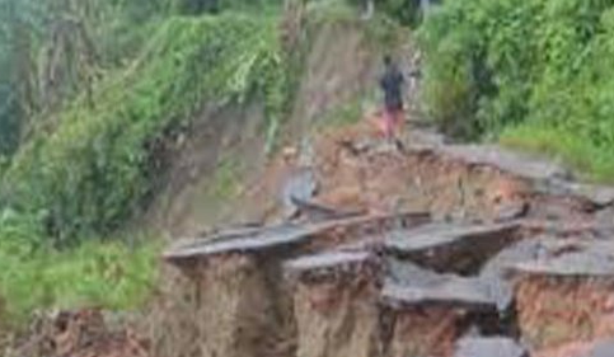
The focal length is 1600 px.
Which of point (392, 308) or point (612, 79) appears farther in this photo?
point (612, 79)

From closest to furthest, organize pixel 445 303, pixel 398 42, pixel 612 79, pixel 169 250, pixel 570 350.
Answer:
1. pixel 570 350
2. pixel 445 303
3. pixel 169 250
4. pixel 612 79
5. pixel 398 42

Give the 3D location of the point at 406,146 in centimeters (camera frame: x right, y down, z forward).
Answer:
(101, -32, 1623)

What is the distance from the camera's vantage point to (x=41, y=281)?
20209mm

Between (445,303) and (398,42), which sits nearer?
(445,303)

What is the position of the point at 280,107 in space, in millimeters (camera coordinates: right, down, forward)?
(-448, -1196, 26947)

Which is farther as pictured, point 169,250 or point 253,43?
point 253,43

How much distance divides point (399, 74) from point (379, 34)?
295 inches

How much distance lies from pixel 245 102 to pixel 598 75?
483 inches

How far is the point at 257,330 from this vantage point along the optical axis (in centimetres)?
1046

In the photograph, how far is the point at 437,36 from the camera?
66.4 feet

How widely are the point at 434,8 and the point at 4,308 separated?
22.9 ft

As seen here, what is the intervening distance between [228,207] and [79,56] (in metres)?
5.19

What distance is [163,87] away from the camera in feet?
93.4

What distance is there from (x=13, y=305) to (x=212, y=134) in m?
8.99

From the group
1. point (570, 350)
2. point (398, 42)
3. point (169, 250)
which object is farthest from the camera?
point (398, 42)

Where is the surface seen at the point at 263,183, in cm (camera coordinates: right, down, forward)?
(-66, 8, 2443)

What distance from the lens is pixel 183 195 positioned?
2774 cm

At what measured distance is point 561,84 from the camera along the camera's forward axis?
17041 mm

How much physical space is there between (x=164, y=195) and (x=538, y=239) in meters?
19.8

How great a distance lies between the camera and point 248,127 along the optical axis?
1095 inches

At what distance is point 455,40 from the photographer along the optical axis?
1941cm

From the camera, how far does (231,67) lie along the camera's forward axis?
2798cm
